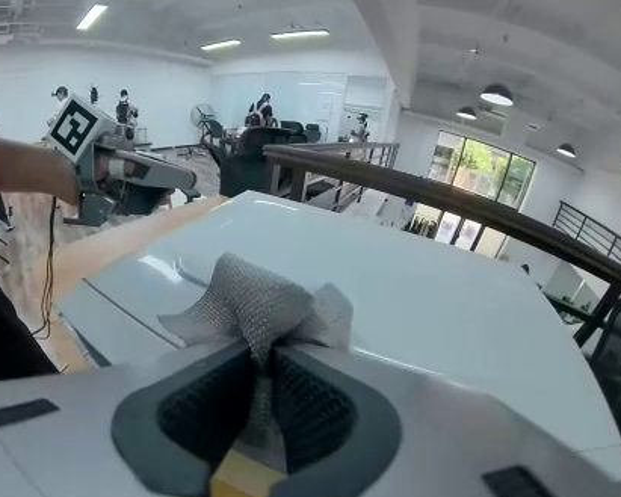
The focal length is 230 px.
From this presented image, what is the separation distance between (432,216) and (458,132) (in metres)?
2.738

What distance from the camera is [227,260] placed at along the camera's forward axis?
4.45 inches

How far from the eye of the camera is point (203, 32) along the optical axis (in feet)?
12.828

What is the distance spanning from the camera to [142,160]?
214mm

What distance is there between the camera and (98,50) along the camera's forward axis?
8.218 ft

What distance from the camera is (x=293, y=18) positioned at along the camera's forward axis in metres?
3.391

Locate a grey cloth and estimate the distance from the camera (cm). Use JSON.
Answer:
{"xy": [257, 295], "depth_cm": 10.3}

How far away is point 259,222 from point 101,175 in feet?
0.685

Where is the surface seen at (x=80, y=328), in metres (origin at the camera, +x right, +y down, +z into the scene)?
(-0.141, 0.055, 0.098)

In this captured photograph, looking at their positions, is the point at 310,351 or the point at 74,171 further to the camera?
the point at 74,171

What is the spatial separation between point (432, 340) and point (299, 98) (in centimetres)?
594.6

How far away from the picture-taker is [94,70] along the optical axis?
8.729ft

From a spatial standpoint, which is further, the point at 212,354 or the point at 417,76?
the point at 417,76

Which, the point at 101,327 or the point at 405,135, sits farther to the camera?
the point at 405,135

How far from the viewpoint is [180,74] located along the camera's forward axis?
4.407m

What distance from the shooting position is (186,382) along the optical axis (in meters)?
0.066

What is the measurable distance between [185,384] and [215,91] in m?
7.299

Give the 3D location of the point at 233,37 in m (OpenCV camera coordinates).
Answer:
(-1.653, -5.122, 4.005)
